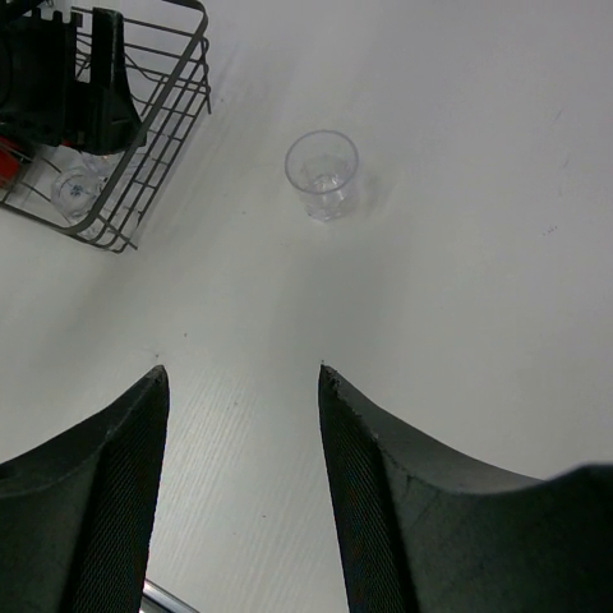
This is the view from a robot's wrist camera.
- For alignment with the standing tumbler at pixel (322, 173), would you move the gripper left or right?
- I'd say right.
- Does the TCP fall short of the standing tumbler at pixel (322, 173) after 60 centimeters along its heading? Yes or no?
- no
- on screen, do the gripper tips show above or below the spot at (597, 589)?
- The gripper tips appear above the spot at (597, 589) in the image.
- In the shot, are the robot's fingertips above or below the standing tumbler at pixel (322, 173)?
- The robot's fingertips appear below the standing tumbler at pixel (322, 173) in the shot.
